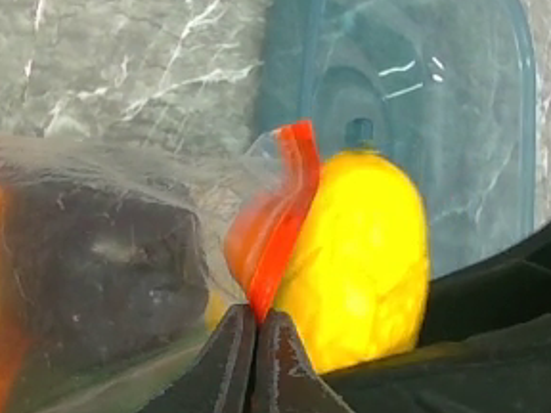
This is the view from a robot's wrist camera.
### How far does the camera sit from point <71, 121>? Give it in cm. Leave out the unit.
39.8

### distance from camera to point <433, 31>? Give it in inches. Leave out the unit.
25.0

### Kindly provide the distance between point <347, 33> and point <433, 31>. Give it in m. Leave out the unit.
0.112

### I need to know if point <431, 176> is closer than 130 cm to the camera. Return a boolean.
True

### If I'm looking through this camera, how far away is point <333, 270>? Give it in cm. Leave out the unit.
21.0

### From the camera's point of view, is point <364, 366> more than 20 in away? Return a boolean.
False

